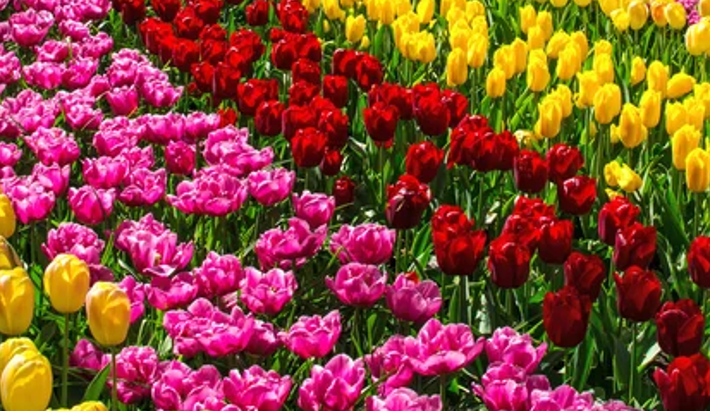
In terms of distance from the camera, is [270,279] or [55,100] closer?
[270,279]

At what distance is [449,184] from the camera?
3869 mm

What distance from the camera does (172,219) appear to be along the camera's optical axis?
138 inches

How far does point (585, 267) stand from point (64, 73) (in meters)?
2.43

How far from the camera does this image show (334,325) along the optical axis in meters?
2.52

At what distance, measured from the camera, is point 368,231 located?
2843mm

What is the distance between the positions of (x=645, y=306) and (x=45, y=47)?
2884 mm

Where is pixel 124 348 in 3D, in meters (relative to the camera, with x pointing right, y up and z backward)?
(-0.47, -0.29, -2.56)

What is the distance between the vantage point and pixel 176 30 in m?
5.14

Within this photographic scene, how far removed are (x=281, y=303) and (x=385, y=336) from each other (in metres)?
0.50

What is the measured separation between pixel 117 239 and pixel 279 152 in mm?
1313

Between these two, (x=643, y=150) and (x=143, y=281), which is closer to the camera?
(x=143, y=281)

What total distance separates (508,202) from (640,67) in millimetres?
897

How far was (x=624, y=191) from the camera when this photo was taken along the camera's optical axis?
11.8 feet

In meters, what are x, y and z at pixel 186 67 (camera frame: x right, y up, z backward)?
(-0.60, 0.49, -4.43)

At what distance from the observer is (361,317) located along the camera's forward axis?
3.18m

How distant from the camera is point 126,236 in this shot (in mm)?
2942

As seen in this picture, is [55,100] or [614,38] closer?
[55,100]

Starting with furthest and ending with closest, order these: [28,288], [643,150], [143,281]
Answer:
1. [643,150]
2. [143,281]
3. [28,288]

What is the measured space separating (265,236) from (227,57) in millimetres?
1510

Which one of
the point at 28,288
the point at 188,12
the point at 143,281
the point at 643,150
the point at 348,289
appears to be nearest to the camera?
the point at 28,288

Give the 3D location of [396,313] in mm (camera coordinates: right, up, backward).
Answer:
(87, -228, -2644)

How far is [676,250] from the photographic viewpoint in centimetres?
348
